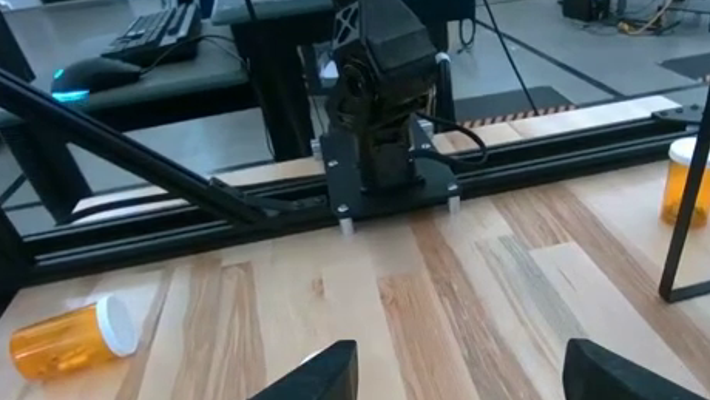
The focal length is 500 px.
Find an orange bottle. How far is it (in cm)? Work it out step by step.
Pixel: (82, 337)
Opposite edges: (63, 314), (83, 368)
Size in the image = √((83 − 63)² + (368 − 314)²) = 58 px
Physical size ≈ 4.1 cm
Depth = focal length × physical size / size in the image = 500 × 4.1 / 58 = 35.3 cm
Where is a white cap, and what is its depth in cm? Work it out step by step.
Pixel: (118, 328)
Opposite edges: (103, 299), (128, 353)
Size in the image = √((128 − 103)² + (353 − 299)²) = 60 px
Physical size ≈ 4.4 cm
Depth = focal length × physical size / size in the image = 500 × 4.4 / 60 = 36.7 cm
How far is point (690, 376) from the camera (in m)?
0.308
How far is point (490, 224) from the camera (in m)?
0.466
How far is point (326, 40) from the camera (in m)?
0.767
